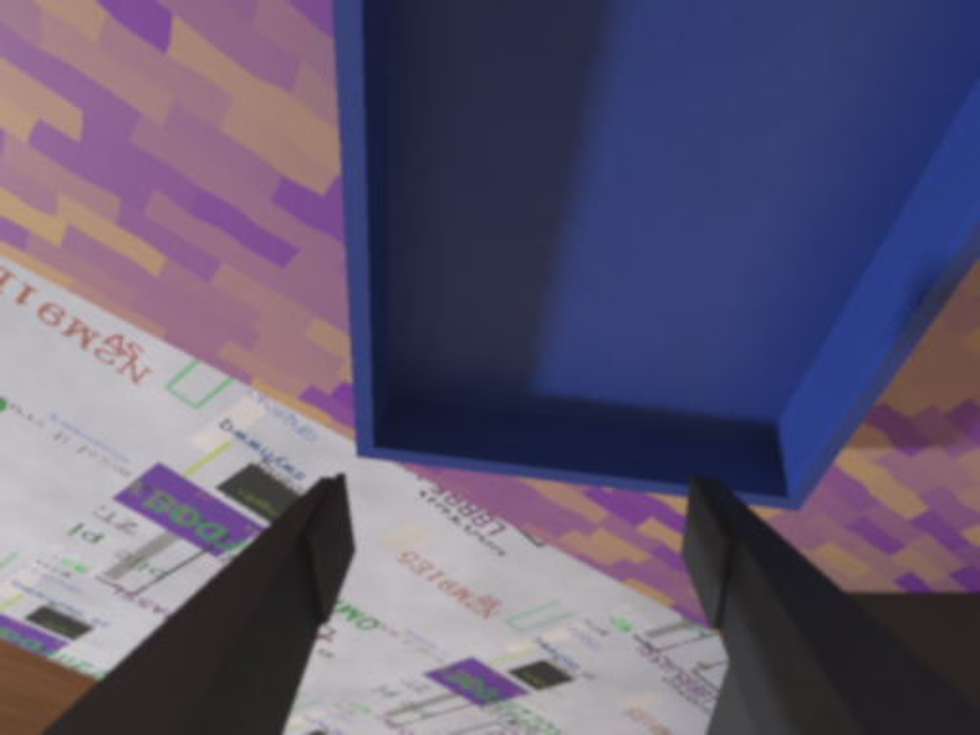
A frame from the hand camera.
Distance and direction, both horizontal and vertical, from the gripper's aim to the point at (473, 27)? A rough figure will do. -> Adjust 0 inches left and 3 inches up.
Distance and direction, both horizontal and vertical, from the gripper's aim to the point at (62, 79)? A rough figure will do. -> Adjust 4 inches left and 3 inches up.
Distance and direction, both horizontal and vertical, from the gripper's aim to the point at (312, 261)? A rough figure will do. -> Adjust 2 inches left and 1 inch up.
which way to nudge the arm for the tray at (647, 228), left or right -> Pretty sure it's right.
What is the distance between the camera and the tray? A rough figure will do. -> Maybe 6 inches.
find the forward offset of the point at (473, 27) from the fingertips along the approach axis
A rough figure will do. -> 2 inches forward.
